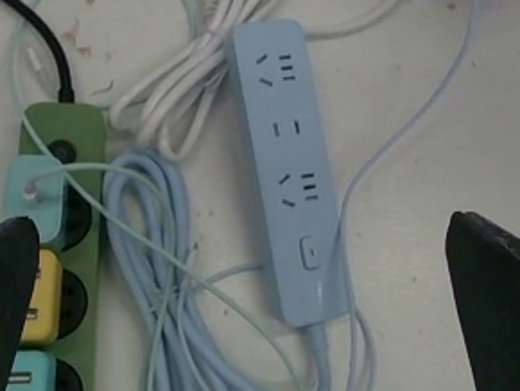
To spot the green power strip located at (88, 278) near the end of an edge-to-edge sweep of the photo, should the sweep begin at the right or left edge?
=> Right
A person stands across from the camera looking straight at it. To that person, is the blue power strip located at (289, 165) on the left or right side of the green power strip located at (88, 278)?
=> Left
Working up from the photo's lower edge, would the green power strip located at (88, 278) be met sooner than the blue power strip located at (289, 165)?
=> Yes
